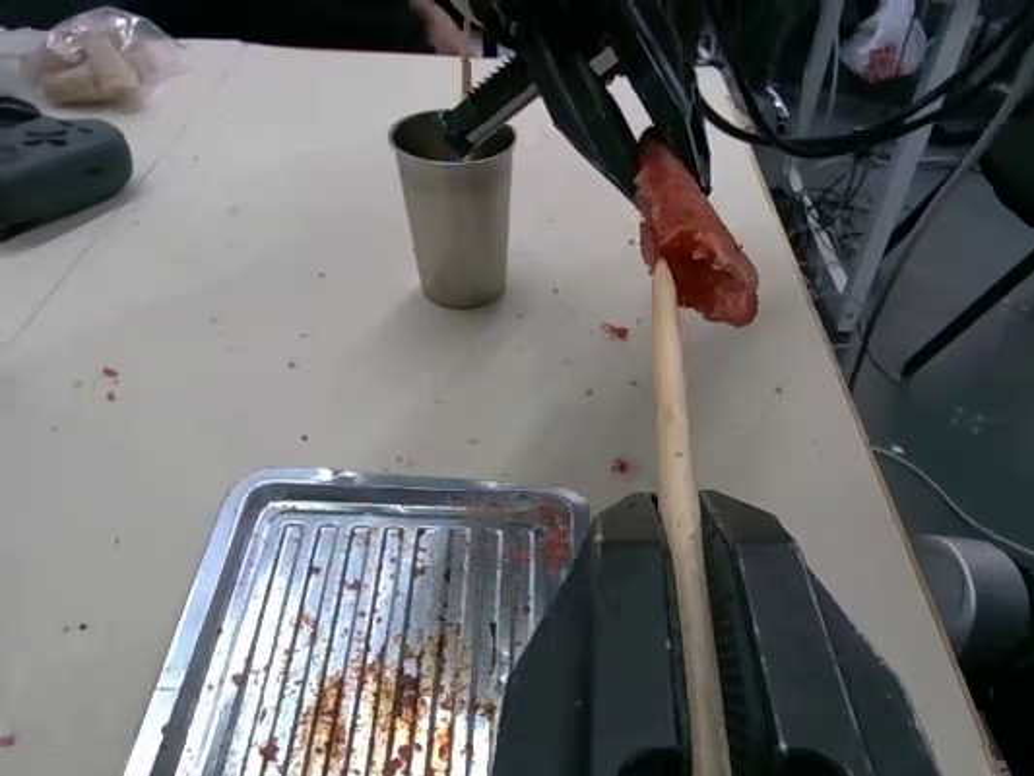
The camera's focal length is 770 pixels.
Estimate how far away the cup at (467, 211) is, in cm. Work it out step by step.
Physical span: about 5.0 cm
Opposite edges: (407, 207), (509, 214)
Span in the image = sqrt((509 - 407)^2 + (214 - 207)^2) = 102 px
Depth = focal length * physical span / span in the image = 770 * 5.0 / 102 = 37.7 cm
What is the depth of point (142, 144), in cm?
51.5
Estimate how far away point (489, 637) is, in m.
0.27
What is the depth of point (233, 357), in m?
0.36
